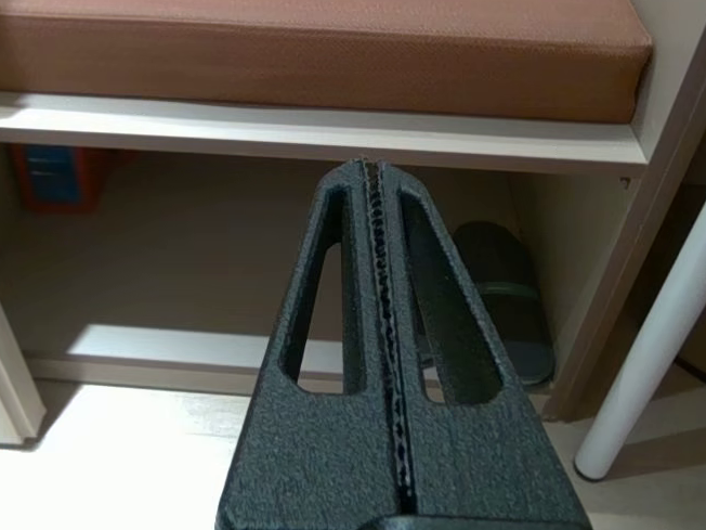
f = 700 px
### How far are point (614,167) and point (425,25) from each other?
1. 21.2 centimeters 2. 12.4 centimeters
1.

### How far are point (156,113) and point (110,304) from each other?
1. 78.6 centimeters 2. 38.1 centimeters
2.

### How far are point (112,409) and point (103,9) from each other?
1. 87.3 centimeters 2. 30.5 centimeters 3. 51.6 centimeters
3.

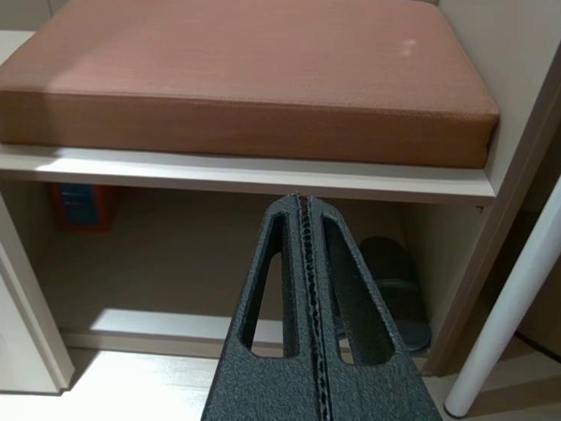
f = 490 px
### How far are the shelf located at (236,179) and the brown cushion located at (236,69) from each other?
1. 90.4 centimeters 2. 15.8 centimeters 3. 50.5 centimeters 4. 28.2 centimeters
2.

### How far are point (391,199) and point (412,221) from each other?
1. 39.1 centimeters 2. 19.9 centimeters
1.

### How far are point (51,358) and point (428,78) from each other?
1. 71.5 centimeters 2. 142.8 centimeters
1.

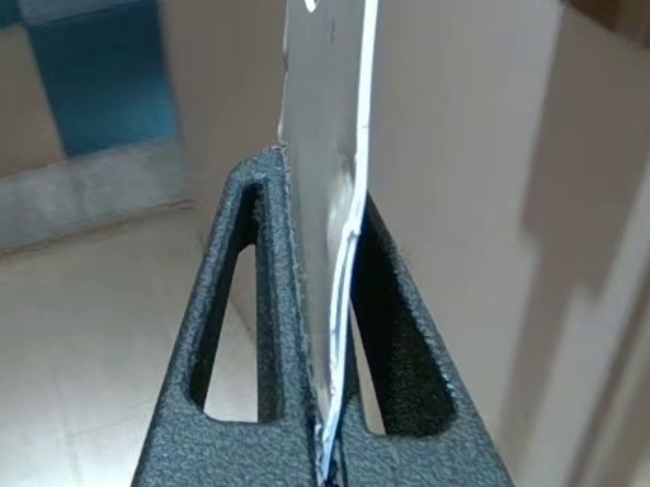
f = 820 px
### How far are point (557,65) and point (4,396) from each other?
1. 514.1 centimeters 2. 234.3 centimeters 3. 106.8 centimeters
3.

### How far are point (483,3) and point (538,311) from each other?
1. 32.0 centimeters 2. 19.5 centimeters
2.

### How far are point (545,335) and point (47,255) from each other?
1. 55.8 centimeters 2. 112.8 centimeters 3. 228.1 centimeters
2.

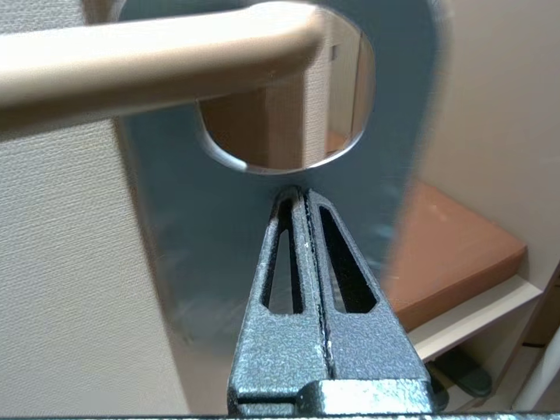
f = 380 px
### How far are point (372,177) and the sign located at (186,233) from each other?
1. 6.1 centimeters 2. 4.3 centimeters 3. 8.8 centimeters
1.

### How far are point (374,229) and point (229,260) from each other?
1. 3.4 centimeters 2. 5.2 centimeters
2.

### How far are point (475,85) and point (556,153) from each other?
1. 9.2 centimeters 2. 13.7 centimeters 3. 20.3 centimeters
3.

